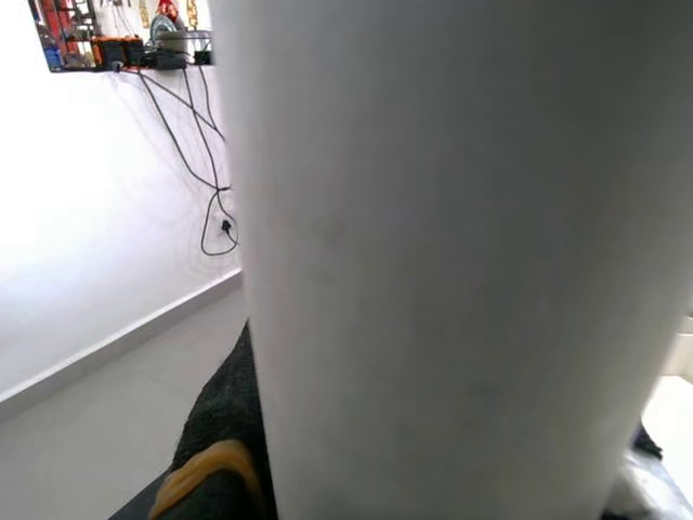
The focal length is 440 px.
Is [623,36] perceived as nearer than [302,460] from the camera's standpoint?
Yes

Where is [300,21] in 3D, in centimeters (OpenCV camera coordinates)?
(-0.5, -2.3, 4.4)

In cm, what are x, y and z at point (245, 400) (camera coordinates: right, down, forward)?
(-1.7, 2.4, 7.2)

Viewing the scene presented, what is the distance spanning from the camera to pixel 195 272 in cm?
145.8

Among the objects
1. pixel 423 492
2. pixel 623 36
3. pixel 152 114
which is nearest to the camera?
pixel 623 36

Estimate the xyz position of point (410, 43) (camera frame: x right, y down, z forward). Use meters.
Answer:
(0.006, -0.020, 0.041)

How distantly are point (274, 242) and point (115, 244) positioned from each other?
50.71 inches

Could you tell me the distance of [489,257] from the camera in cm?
4.5

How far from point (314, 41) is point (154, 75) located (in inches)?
50.91

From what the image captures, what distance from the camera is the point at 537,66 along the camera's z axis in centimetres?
3.9

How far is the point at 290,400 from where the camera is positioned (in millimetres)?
61

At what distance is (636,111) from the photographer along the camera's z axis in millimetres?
40

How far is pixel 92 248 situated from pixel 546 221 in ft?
4.218

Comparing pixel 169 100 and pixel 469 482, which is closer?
pixel 469 482

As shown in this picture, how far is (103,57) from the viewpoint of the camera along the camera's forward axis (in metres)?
1.044

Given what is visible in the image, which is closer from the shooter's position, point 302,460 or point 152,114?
point 302,460

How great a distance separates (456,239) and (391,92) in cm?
1.6

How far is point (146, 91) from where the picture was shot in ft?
3.741

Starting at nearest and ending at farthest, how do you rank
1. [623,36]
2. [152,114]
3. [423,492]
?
[623,36], [423,492], [152,114]

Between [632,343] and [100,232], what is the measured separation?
128.2 cm

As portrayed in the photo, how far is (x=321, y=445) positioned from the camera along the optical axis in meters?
0.061

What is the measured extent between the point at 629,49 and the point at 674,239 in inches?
0.85

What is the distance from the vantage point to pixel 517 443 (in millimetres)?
54
